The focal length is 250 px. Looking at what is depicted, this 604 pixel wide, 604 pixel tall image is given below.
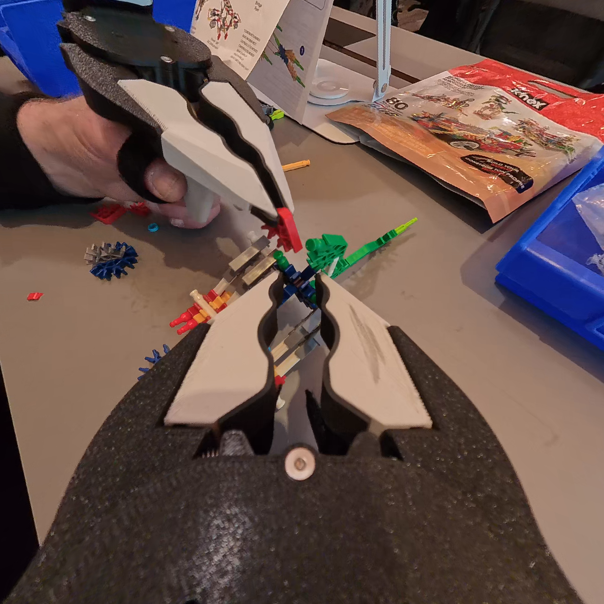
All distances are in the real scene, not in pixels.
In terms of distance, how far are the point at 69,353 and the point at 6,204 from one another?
179 millimetres

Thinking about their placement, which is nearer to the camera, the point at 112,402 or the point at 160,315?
the point at 112,402

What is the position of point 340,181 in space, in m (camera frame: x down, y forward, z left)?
(-0.134, 0.282, -0.042)

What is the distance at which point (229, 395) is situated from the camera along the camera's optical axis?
0.069 m

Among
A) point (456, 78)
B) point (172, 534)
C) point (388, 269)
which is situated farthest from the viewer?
point (456, 78)

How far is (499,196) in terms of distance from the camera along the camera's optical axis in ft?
0.761

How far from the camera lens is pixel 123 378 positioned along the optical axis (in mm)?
177

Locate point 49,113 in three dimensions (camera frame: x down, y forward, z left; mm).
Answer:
(-134, 181, 180)

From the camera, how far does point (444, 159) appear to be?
26.0cm

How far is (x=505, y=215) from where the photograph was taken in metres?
0.233

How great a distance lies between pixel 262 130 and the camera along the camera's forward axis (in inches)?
5.82

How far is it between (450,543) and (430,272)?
0.209m

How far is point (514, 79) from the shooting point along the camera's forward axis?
1.279ft

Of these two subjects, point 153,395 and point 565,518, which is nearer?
point 153,395

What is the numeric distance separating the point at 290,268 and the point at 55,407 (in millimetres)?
182

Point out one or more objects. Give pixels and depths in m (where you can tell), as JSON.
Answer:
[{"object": "lime rod", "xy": [405, 224], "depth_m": 0.249}, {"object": "blue plastic bin", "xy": [555, 271], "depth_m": 0.159}, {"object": "crinkled printed bag", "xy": [474, 131], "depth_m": 0.316}, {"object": "blue connector", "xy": [295, 287], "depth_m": 0.144}, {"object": "multicoloured rod model", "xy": [248, 271]}]

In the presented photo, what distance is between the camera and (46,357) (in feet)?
0.605

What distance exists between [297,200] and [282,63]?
0.154m
